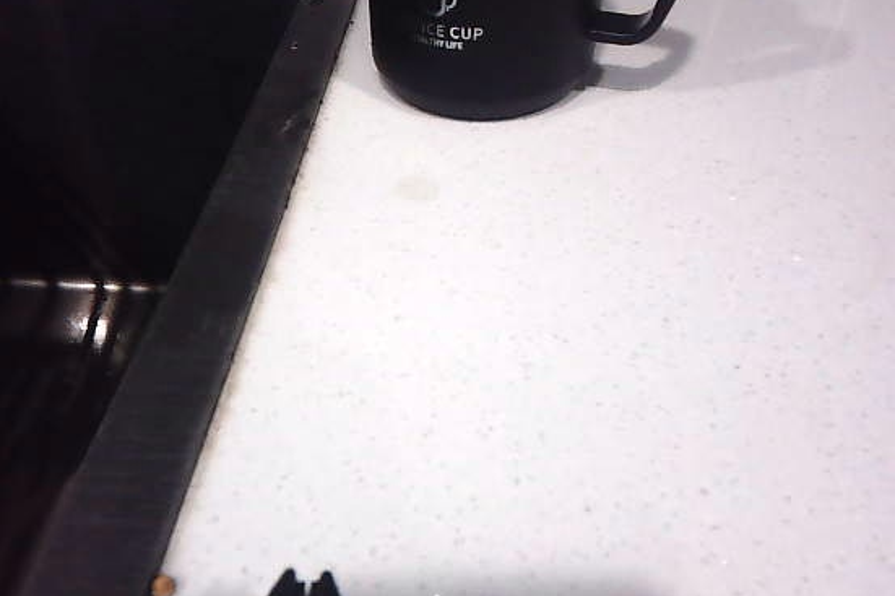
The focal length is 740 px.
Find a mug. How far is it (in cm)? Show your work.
Position in the image: (489, 17)
Opposite edges: (372, 23), (661, 23)
Apparent span = 661 - 372 = 289 px
Physical span ~ 10.0 cm
Distance = focal length * physical span / apparent span = 740 * 10.0 / 289 = 25.6 cm
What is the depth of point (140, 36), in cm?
37.9
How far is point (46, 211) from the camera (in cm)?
46.2
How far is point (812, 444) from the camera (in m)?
0.164
